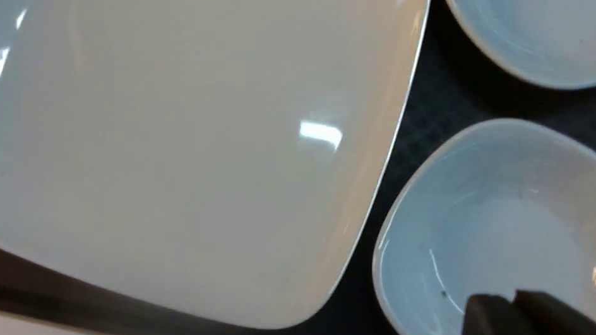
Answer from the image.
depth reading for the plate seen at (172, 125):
32.2 cm
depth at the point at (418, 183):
28.7 cm
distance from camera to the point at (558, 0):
31.8 cm
